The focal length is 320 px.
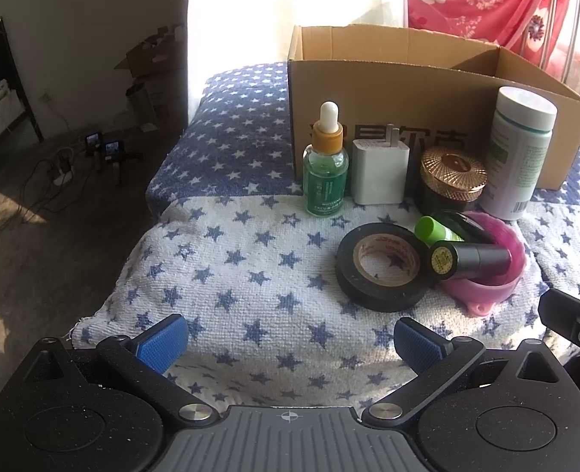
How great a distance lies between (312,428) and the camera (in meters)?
0.059

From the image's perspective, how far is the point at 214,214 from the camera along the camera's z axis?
231 mm

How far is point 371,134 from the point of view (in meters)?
0.222

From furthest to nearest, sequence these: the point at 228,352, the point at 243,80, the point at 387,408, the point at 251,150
the point at 243,80
the point at 251,150
the point at 228,352
the point at 387,408

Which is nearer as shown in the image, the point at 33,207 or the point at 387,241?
the point at 387,241

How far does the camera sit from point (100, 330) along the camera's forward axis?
188 millimetres

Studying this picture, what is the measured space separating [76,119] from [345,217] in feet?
6.890

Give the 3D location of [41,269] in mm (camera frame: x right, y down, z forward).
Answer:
(-928, 114, 960)

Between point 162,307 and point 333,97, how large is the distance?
0.173 m

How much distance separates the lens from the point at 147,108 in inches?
50.91

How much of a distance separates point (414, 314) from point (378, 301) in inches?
0.93

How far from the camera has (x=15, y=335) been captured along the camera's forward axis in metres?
0.768

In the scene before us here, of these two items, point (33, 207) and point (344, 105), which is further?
point (33, 207)

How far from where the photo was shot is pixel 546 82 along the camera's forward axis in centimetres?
22.6

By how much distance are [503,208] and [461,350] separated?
0.177m

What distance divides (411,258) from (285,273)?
0.076 meters

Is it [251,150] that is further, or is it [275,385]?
[251,150]

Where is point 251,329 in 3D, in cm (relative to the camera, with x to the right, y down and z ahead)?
(-2.1, 5.0, 17.2)

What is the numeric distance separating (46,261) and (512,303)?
1.343 metres

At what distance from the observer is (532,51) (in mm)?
836

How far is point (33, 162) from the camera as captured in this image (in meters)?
1.482

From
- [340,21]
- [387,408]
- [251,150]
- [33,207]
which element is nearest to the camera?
[387,408]

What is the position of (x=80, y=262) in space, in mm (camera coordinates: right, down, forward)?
(-732, 87, 976)
